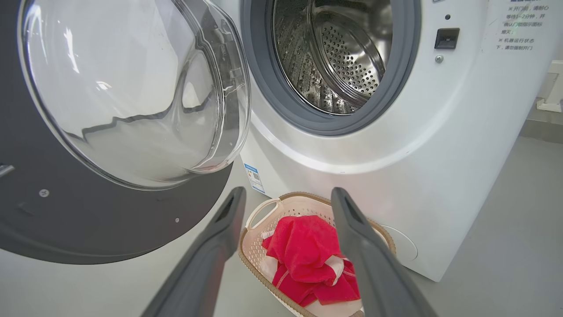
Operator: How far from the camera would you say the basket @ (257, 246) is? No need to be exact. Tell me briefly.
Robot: The basket @ (257, 246) appears at a camera distance of 51 cm.
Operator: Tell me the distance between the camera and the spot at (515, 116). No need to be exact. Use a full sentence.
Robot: From the viewpoint of this photo, the spot at (515, 116) is 22 cm away.
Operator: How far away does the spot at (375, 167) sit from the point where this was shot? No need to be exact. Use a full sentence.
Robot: The photo places the spot at (375, 167) at a depth of 38 cm.
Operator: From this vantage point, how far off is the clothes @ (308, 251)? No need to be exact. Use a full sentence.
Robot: The clothes @ (308, 251) have a depth from the camera of 39 cm.
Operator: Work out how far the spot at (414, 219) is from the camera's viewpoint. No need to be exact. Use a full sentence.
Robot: The camera is separated from the spot at (414, 219) by 38 cm.
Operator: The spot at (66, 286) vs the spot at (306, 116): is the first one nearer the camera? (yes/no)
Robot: no
